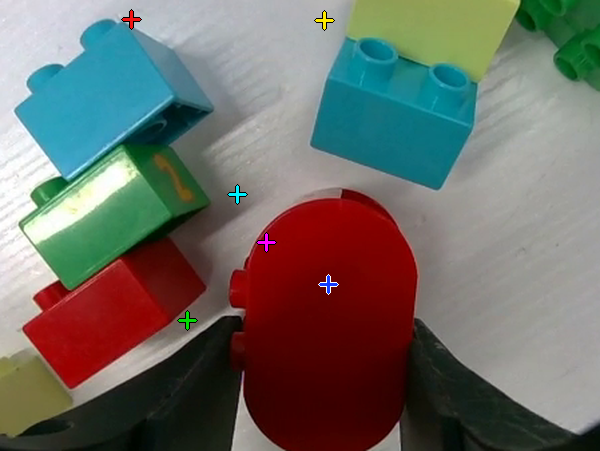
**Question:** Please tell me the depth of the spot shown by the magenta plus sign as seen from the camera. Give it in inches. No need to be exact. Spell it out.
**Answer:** five inches

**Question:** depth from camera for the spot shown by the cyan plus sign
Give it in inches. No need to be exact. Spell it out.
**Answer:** six inches

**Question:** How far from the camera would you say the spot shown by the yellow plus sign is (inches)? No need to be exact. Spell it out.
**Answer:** five inches

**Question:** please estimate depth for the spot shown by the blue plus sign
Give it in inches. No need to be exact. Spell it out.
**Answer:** five inches

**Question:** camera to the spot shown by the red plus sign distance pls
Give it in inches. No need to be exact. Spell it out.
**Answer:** six inches

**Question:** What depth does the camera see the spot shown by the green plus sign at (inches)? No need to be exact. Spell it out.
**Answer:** six inches

